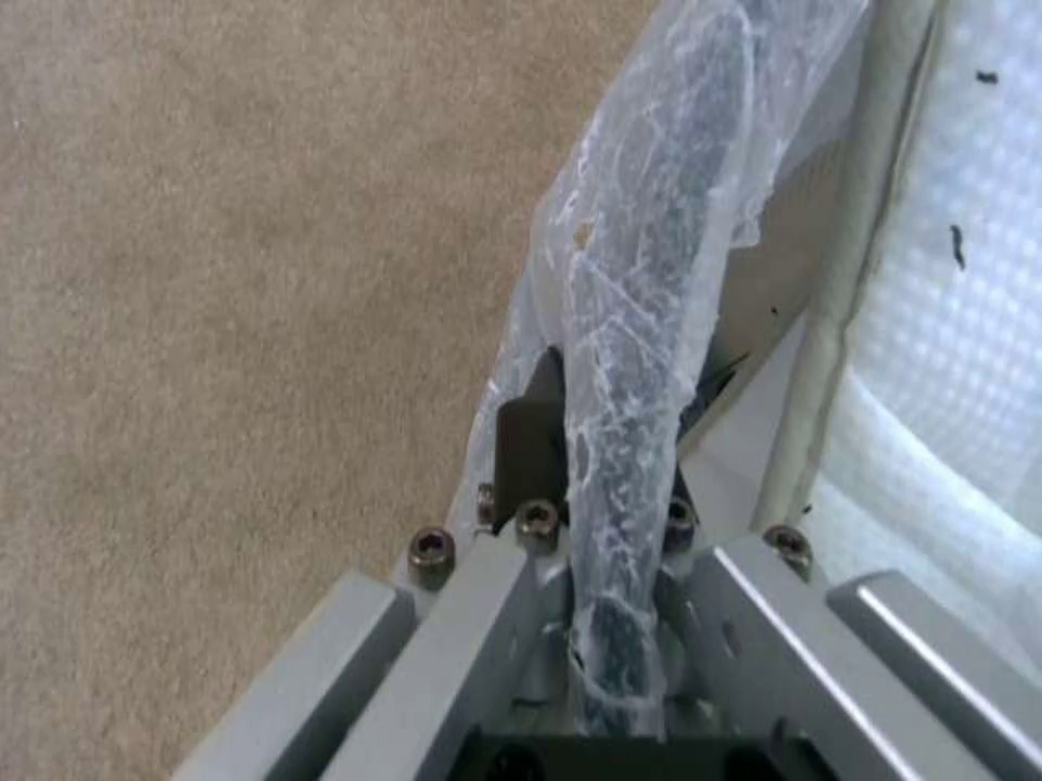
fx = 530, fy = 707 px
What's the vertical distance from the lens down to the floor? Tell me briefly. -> The camera is at 38.0 centimetres.
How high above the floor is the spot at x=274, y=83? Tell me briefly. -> It's 0.0 centimetres up.
